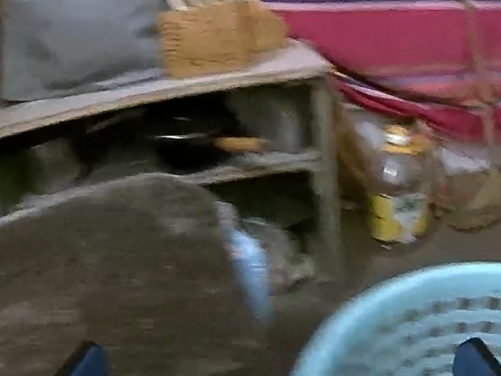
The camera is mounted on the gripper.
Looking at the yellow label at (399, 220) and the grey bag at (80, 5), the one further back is the yellow label.
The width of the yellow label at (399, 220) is 15.5 cm.
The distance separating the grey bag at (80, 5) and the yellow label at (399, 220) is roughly 89.3 cm.
